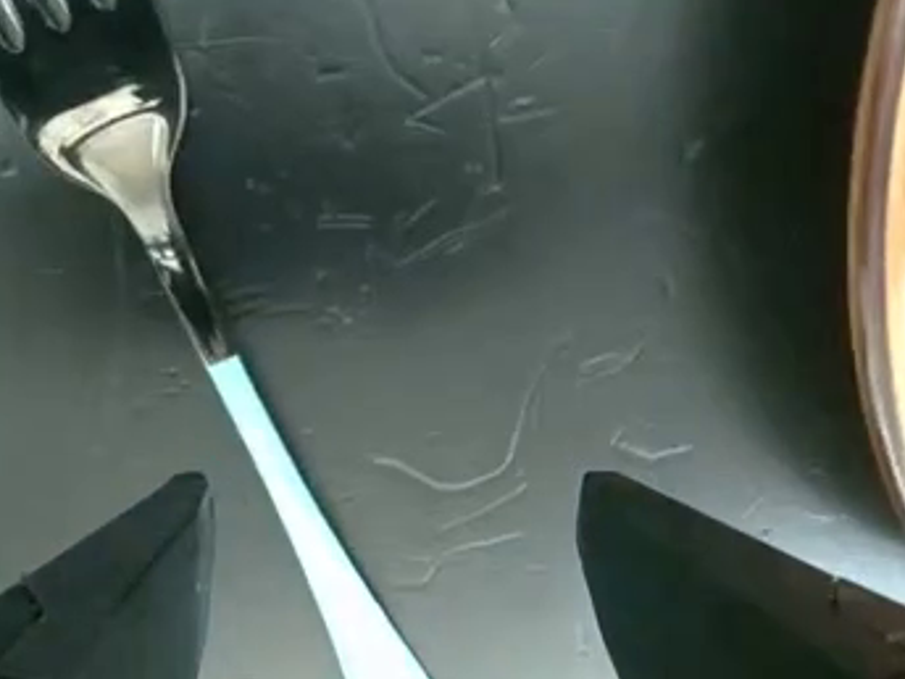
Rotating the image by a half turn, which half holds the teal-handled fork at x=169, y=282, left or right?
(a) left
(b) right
(b) right

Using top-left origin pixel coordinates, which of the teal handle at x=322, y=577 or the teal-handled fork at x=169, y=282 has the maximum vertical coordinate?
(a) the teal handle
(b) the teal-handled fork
(a) the teal handle

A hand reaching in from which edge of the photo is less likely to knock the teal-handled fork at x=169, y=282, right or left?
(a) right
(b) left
(a) right

